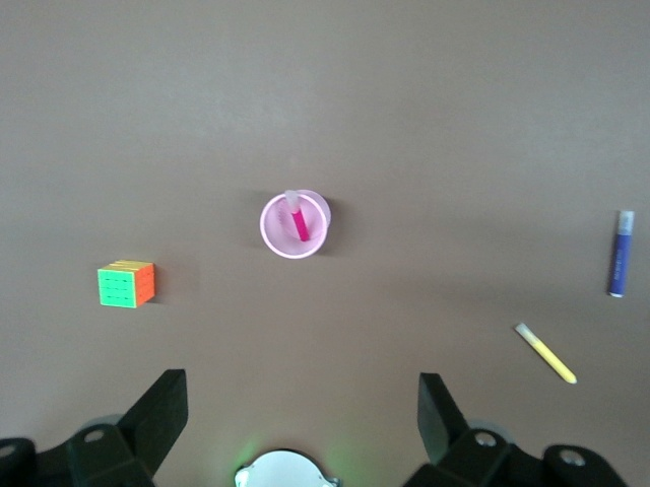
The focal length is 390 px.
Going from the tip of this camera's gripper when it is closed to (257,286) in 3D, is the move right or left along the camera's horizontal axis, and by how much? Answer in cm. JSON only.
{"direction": "left", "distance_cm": 10.7}

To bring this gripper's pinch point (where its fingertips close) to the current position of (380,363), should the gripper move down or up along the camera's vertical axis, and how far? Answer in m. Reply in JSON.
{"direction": "down", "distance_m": 0.135}

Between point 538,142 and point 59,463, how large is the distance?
63.5 cm

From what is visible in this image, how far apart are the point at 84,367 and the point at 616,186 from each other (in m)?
0.942

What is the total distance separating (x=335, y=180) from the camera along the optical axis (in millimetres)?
607

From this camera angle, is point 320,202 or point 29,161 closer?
point 320,202

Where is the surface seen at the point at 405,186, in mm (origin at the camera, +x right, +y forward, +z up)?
(119, 600, 94)

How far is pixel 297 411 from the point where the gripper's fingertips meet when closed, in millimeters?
591

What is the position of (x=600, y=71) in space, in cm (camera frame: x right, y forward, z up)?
(37.7, 54.0, 24.4)

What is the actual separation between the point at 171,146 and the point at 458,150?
1.451 ft

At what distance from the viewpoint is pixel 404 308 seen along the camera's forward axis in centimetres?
64.3

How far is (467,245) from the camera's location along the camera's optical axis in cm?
61.1

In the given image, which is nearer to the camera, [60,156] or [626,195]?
[626,195]

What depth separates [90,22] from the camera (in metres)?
0.587

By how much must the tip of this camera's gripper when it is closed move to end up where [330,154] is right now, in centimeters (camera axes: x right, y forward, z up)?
(1.4, 43.5, 20.4)

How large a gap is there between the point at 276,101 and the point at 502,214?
0.381 meters

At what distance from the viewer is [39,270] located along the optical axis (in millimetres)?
687

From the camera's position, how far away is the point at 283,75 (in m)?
0.579

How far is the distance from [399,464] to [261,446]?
0.256 m

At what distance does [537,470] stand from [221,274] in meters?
0.606

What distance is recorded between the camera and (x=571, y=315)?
62.0 cm

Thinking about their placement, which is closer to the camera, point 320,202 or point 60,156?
point 320,202

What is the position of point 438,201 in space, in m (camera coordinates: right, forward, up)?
(0.168, 0.600, 0.071)

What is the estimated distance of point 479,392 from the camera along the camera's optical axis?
66.5 centimetres

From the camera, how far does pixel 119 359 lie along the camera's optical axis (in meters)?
0.714
